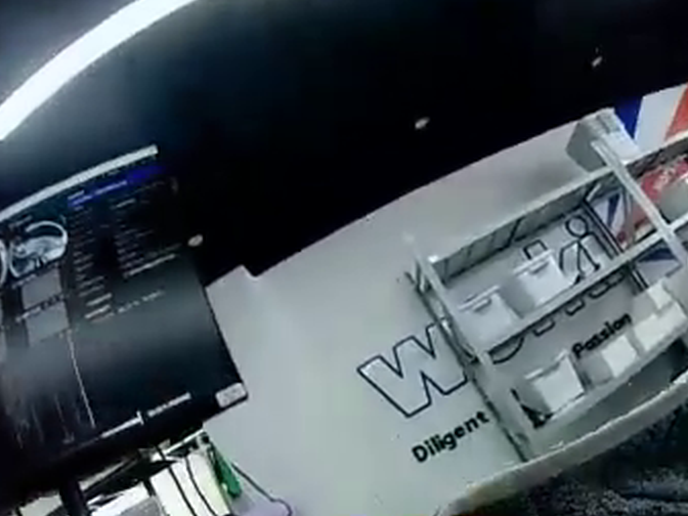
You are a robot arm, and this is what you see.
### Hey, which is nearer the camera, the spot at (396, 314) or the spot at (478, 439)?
The spot at (478, 439)

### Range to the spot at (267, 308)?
Approx. 2.89 metres

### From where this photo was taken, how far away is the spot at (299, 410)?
Approx. 2.61 metres

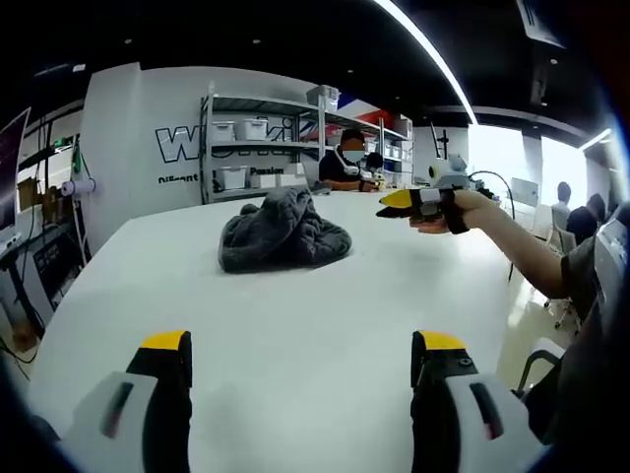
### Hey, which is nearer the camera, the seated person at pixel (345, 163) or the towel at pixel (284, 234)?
The towel

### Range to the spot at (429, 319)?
Approx. 0.20 metres

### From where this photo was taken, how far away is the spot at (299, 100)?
Approx. 2.84 metres

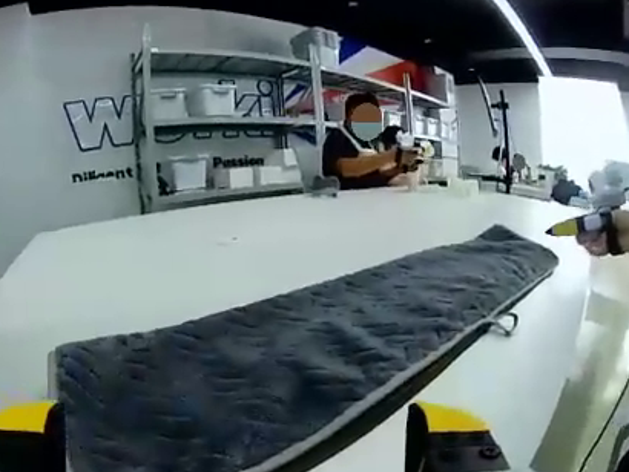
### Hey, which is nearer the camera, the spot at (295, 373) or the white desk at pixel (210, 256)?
The spot at (295, 373)

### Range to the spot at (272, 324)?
Approx. 0.28 metres

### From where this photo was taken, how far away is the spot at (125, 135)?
Approx. 2.25 metres

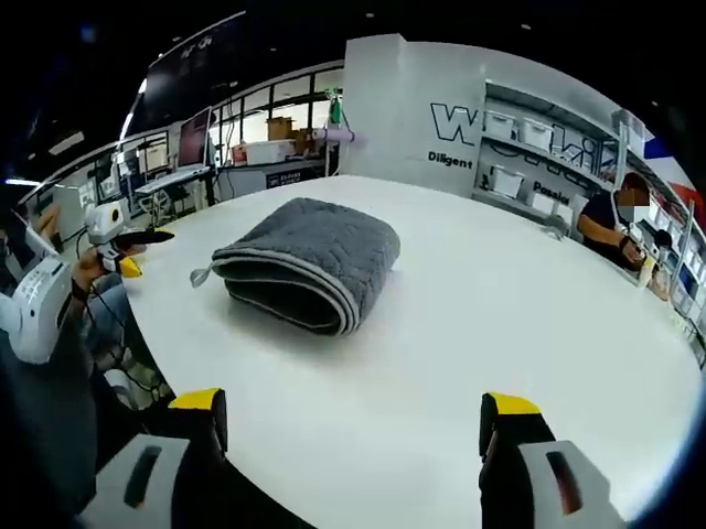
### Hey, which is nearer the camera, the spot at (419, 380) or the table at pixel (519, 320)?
The spot at (419, 380)

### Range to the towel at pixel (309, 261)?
Approx. 0.18 metres

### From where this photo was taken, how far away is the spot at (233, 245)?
Approx. 0.21 metres

